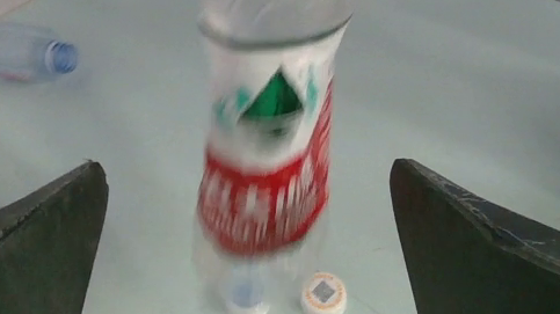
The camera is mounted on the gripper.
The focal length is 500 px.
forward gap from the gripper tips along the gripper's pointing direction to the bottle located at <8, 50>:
11 inches.
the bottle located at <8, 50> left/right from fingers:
Left 9 inches.
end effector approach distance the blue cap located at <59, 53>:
11 inches.
